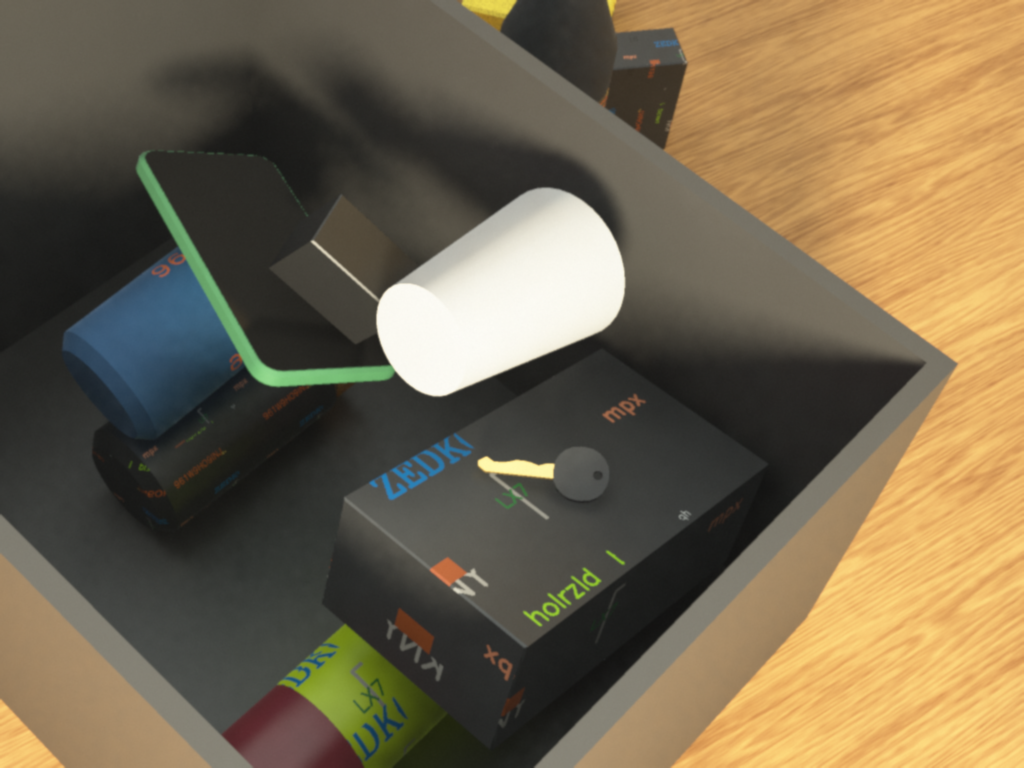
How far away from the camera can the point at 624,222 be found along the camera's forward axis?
66.0 centimetres

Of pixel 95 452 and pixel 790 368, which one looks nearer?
pixel 790 368

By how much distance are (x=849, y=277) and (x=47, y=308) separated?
447 millimetres

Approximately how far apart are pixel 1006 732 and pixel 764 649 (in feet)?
0.45

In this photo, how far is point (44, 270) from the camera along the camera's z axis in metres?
0.78

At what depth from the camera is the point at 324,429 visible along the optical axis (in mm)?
791

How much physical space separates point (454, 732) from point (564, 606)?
15.2 cm

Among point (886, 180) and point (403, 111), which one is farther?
point (886, 180)

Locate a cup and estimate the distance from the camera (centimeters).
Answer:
(503, 294), 58.9 centimeters

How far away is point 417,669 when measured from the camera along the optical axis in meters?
0.61

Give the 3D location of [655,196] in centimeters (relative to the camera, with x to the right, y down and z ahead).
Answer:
(5.9, -7.7, 63.5)

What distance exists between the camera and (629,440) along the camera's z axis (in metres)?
0.67

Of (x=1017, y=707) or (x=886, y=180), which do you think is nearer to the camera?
(x=1017, y=707)

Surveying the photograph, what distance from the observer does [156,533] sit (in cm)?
74.8

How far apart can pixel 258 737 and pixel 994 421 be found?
1.447 ft

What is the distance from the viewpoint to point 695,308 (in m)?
0.66

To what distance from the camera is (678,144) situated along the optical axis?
936 millimetres

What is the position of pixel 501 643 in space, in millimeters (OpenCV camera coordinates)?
(-4, 96, 571)

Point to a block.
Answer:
(342, 266)
